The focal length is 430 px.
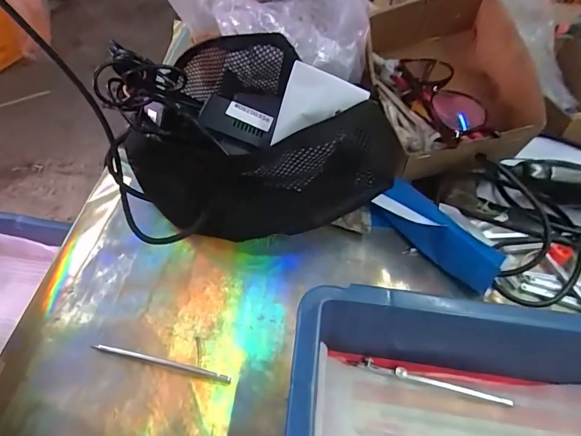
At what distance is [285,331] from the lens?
12.84 inches

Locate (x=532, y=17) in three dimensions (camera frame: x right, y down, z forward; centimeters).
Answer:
(28.6, -23.9, 53.4)

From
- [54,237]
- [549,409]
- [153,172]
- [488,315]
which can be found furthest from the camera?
[54,237]

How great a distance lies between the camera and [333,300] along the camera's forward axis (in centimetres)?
27.0

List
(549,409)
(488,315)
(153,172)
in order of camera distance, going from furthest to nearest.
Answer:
(153,172)
(549,409)
(488,315)

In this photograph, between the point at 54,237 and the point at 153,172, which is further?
the point at 54,237

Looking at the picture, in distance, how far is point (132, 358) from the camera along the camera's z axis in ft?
1.014

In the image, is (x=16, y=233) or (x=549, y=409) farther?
(x=16, y=233)

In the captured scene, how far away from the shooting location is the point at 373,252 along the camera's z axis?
0.390 meters

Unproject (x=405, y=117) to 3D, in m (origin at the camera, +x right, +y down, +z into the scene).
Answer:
(0.116, -0.102, 0.444)

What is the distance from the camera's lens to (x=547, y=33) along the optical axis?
0.537 meters

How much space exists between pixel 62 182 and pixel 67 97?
2.198 ft

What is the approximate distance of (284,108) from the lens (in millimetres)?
315

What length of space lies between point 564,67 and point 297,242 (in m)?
0.397

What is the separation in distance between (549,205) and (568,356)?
181 millimetres

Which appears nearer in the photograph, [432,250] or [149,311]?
[149,311]

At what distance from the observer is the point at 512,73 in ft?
1.288

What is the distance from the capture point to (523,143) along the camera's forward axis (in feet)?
1.257

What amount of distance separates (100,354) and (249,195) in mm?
168

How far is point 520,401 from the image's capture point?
306 mm

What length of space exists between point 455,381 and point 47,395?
0.942 feet

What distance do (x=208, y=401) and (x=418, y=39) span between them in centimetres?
39.6

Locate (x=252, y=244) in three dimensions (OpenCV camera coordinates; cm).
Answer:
(-3.6, 2.4, 39.2)
